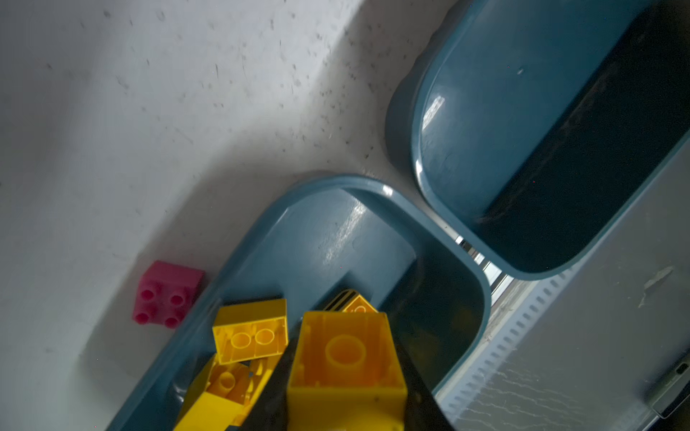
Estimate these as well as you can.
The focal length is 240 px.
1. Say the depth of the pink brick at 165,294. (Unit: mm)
154 mm
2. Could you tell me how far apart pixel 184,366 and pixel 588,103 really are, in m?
0.380 m
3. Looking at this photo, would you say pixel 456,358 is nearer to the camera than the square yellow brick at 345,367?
No
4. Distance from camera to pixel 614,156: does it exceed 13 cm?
Yes
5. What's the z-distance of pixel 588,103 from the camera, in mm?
198 mm
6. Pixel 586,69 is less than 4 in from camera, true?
No
